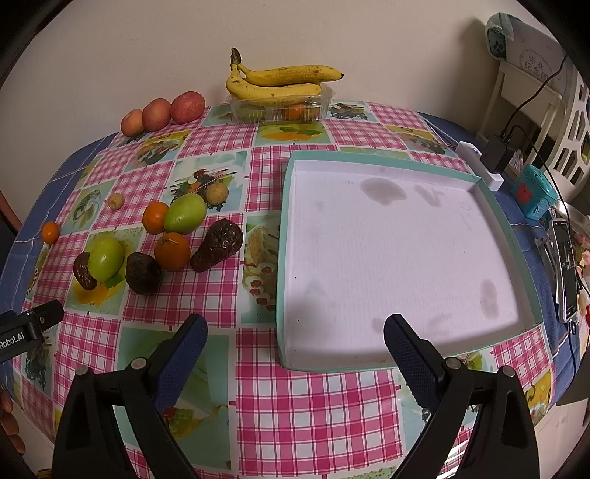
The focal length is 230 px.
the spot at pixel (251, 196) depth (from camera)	0.253 meters
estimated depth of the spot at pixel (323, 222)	0.225 meters
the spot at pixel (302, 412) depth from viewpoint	0.135 meters
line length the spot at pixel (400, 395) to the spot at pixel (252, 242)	0.192 meters
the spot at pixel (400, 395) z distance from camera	0.137 meters
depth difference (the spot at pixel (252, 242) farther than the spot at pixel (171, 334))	0.052 meters
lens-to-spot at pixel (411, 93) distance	0.408 meters
